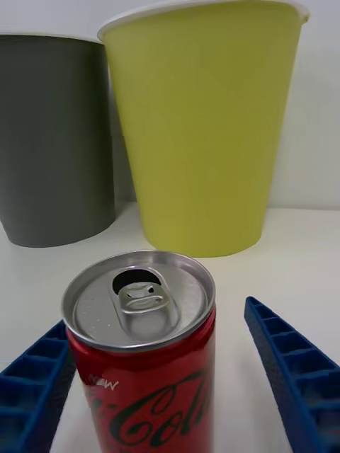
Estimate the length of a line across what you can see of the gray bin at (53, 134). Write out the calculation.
Physical size ≈ 22.7 cm
Edge pixels: (57, 37), (57, 244)
Apparent size = 244 - 37 = 207 px
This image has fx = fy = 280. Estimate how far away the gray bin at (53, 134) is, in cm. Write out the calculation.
Distance from the camera = focal length · physical size / apparent size = 280 · 22.7 / 207 = 30.7 cm
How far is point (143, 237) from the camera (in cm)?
37.1
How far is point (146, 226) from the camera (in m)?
0.339
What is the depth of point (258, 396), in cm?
16.2
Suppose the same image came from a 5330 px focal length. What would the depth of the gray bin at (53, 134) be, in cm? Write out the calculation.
Distance from the camera = focal length · physical size / apparent size = 5330 · 22.7 / 207 = 584.5 cm
